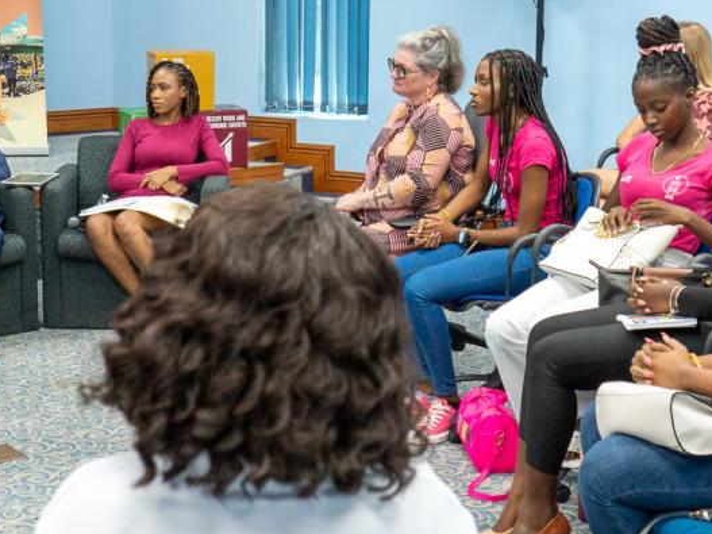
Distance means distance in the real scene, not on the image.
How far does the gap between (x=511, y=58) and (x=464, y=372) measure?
4.43 ft

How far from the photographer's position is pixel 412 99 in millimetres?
5133

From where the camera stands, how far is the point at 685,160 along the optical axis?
4118mm

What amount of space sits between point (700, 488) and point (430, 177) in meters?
2.37

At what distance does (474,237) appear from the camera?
15.6ft

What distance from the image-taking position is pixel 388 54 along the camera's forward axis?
817 cm

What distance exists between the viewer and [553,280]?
162 inches

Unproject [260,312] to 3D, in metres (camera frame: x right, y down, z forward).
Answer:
(-0.10, 0.05, 1.34)

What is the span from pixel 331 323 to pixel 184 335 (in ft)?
0.49

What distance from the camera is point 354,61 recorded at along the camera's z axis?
27.5 ft

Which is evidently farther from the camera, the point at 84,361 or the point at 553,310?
the point at 84,361

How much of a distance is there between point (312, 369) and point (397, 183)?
11.9 ft

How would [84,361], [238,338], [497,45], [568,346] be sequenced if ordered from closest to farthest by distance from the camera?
[238,338]
[568,346]
[84,361]
[497,45]

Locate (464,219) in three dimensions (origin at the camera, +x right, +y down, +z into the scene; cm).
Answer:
(40, -18, 499)

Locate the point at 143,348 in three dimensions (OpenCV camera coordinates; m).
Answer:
(-0.22, 0.08, 1.35)

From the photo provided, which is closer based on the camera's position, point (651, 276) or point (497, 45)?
point (651, 276)

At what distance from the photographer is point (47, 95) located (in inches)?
350

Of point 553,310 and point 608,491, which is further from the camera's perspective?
point 553,310

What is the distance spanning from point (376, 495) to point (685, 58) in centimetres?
296

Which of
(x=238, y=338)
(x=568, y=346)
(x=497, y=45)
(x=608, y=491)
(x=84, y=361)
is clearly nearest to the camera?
(x=238, y=338)

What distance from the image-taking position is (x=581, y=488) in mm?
2838

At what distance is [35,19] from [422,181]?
3671 mm

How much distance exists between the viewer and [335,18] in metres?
8.42
